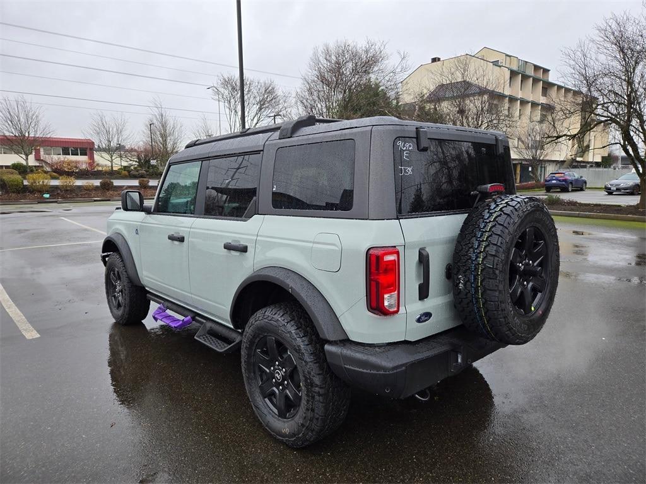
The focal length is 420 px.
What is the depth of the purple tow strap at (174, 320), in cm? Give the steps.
Edge pixels: (154, 310), (190, 325)
Real size ≈ 35.1 cm
Size in pixels = √((190 - 154)² + (325 - 310)²) = 39 px
Distance from the camera = focal length × real size / size in pixels = 420 × 35.1 / 39 = 378.0 cm
